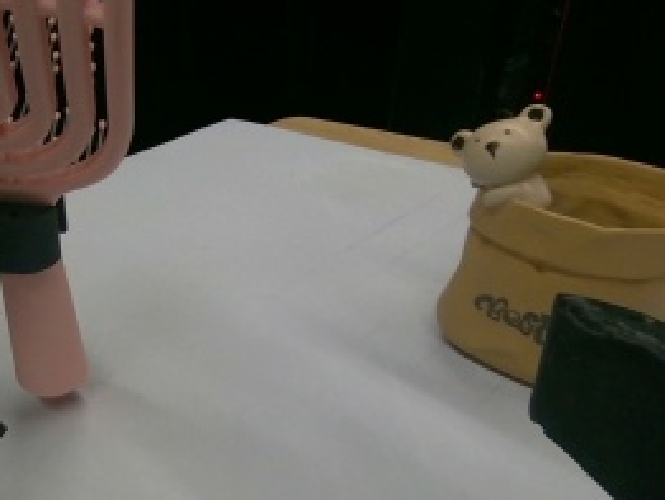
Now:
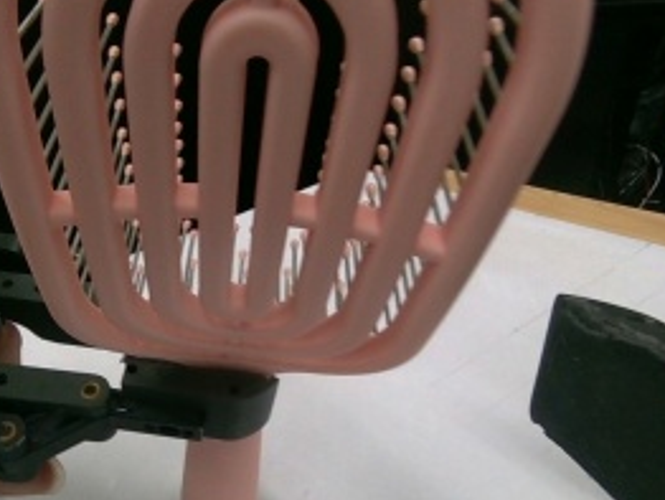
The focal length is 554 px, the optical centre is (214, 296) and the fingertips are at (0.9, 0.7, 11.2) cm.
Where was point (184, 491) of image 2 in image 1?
[12, 366]
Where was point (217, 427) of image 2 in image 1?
[6, 254]
